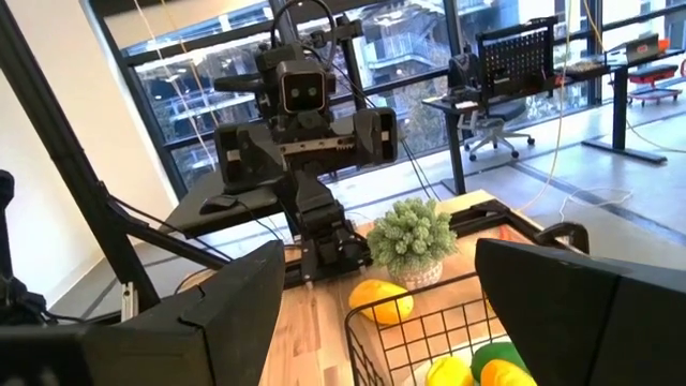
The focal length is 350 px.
The small potted plant width?
(1) 0.048 meters
(2) 0.209 meters
(3) 0.128 meters
(4) 0.078 meters
-> 3
What's the range from the camera to the yellow toy lemon located at x=372, y=290?
(1) 4.076 meters
(2) 1.046 meters
(3) 2.065 meters
(4) 0.530 meters
-> 4
the depth at the small potted plant?
(1) 0.529 meters
(2) 0.314 meters
-> 1
I'd like to know the distance between the small potted plant located at x=411, y=237 and the yellow toy lemon located at x=372, y=290.
(1) 0.196 meters
(2) 0.100 meters
(3) 0.051 meters
-> 2
